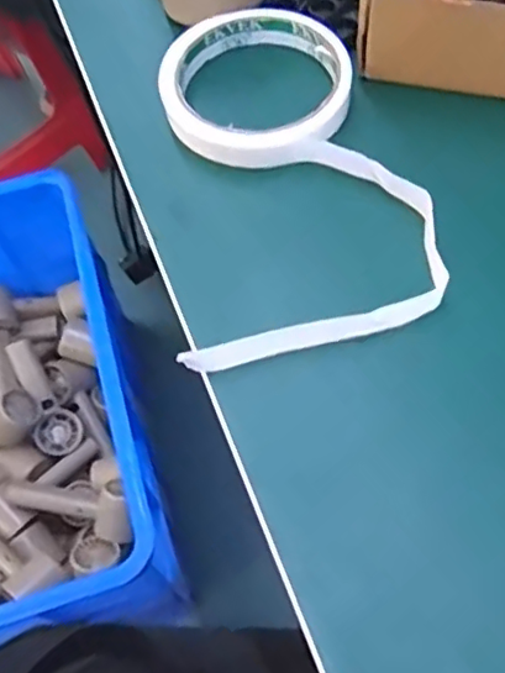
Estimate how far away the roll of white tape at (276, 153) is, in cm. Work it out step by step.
Edges: (274, 9), (274, 358)
Physical span ~ 16.0 cm
Span in the image = 358 - 9 = 349 px
Focal length ~ 690 px
Distance = focal length * physical span / span in the image = 690 * 16.0 / 349 = 31.6 cm
